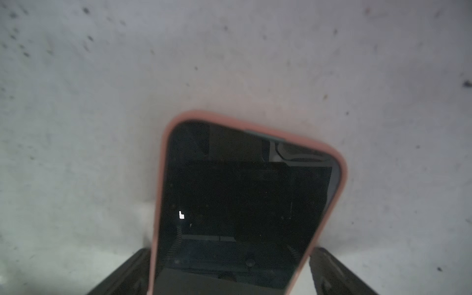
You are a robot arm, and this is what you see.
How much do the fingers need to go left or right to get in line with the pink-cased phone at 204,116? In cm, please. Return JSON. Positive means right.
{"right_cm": -1.2}
